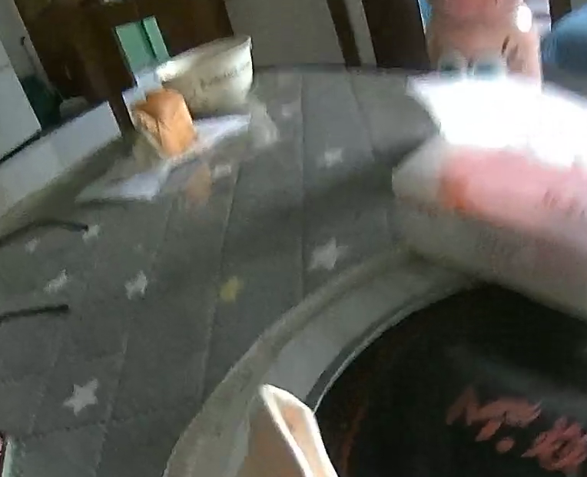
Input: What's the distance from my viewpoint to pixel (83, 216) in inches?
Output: Roughly 19.9 inches.
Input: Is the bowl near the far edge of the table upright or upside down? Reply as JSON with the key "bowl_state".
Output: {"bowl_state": "upright"}
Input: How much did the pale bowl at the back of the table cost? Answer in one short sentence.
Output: I can't tell the bowl's price from the photo.
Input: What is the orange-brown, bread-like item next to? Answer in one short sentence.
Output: It is next to the pale bowl.
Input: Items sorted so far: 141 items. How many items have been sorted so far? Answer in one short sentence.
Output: So far, 141 items have been sorted.
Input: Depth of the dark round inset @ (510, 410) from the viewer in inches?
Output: Roughly 8.6 inches.
